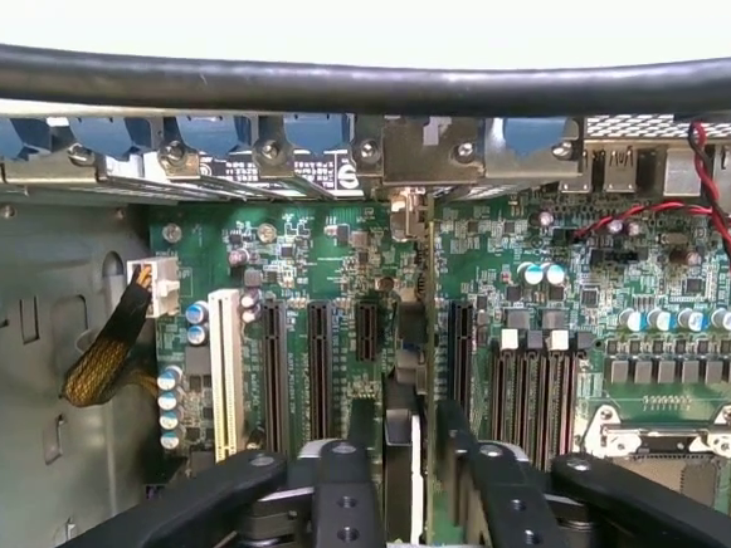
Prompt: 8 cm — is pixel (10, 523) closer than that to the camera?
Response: no

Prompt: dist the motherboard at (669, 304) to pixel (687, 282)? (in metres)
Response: about 0.012 m

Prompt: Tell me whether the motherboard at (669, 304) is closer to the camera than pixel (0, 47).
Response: no

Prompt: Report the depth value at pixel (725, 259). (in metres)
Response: about 0.213 m

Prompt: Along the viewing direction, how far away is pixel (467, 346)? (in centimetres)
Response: about 21.1 cm

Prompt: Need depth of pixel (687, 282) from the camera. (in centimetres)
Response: about 21.4 cm

